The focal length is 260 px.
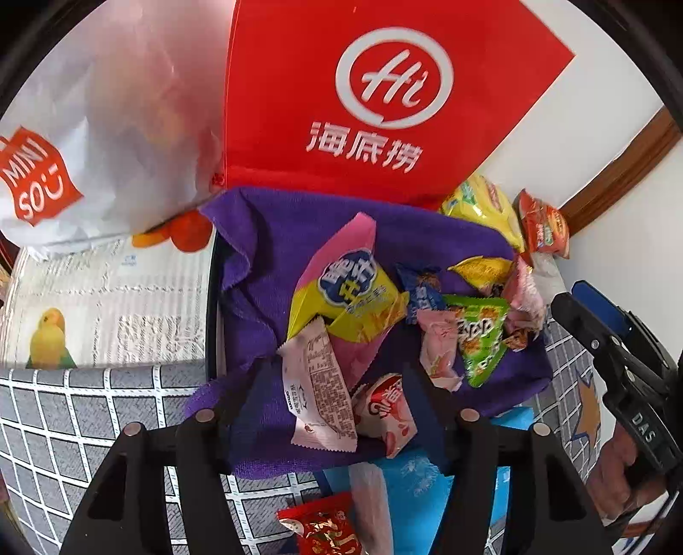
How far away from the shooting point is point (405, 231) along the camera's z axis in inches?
10.27

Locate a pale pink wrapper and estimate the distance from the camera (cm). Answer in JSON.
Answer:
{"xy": [318, 384], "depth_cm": 14.2}

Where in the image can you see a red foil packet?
[320, 530]

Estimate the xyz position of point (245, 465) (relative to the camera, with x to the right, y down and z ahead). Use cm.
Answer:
(-5.0, 9.2, 11.5)

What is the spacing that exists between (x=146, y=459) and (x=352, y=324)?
12.3 cm

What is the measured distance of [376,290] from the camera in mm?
150

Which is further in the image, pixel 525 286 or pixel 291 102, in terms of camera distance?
pixel 525 286

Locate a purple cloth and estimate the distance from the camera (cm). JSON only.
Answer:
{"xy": [273, 239], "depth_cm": 22.0}

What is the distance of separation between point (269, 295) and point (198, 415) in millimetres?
135

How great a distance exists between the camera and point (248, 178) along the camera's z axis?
20.0 cm

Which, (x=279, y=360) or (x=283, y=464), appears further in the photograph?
(x=279, y=360)

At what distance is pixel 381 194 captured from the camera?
235mm

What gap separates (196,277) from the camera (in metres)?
0.193

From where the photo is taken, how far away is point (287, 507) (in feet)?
0.444

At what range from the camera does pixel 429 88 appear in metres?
0.135

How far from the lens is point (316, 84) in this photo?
0.132 m

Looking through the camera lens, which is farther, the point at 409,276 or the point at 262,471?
the point at 409,276

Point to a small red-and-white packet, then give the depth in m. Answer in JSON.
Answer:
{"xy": [386, 412], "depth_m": 0.141}

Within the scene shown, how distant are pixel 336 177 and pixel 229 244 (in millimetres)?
108

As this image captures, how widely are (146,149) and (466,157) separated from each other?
26.2 centimetres

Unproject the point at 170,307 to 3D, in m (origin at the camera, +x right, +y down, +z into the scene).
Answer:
(-0.130, 0.009, 0.176)

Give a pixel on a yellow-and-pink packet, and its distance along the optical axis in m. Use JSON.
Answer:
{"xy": [346, 295], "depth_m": 0.148}
